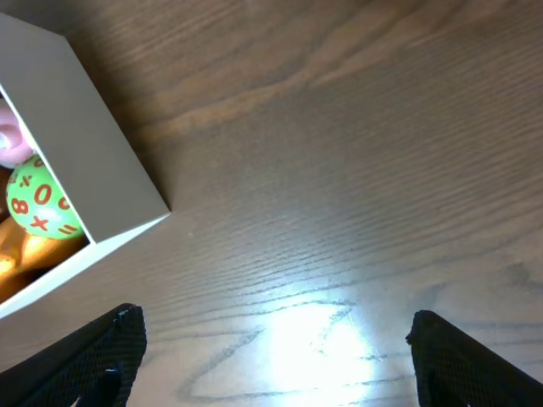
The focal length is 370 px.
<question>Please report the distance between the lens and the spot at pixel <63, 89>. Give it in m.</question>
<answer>Its depth is about 0.283 metres.</answer>
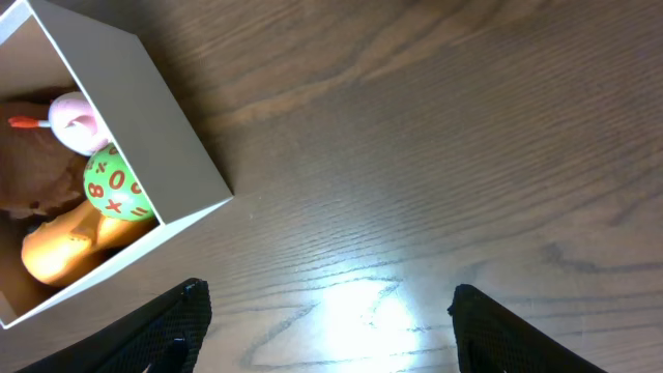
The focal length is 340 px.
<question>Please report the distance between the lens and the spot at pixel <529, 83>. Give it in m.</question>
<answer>Its depth is about 0.262 metres.</answer>
